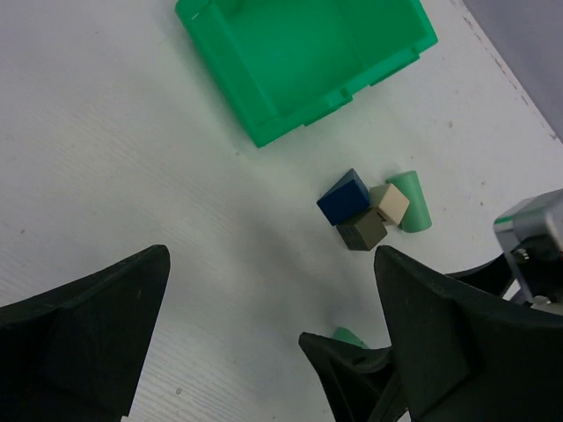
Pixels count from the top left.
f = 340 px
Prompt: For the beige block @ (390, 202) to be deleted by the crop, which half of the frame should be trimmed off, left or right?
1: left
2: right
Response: 2: right

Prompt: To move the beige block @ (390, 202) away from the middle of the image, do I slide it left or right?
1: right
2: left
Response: 1: right

